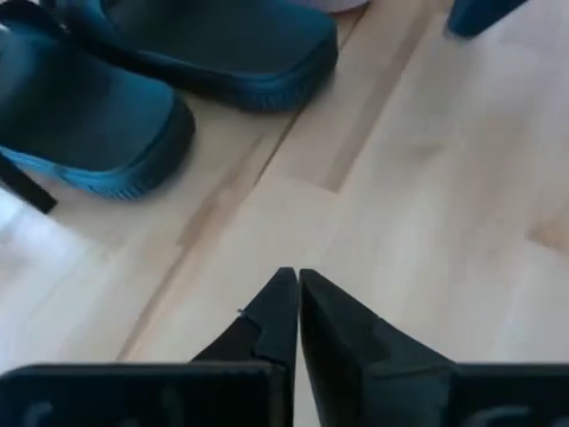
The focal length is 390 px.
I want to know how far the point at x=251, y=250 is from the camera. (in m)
0.199 meters.
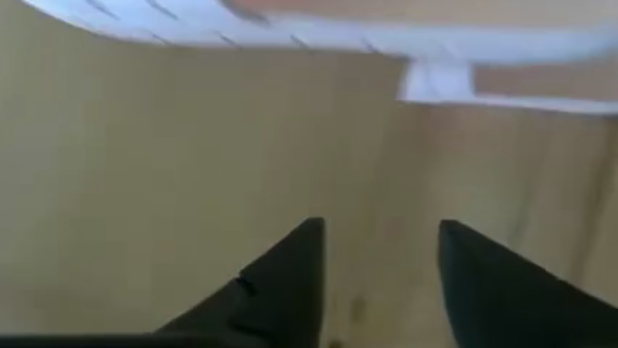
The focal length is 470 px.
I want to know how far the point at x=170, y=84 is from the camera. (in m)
0.332 meters.
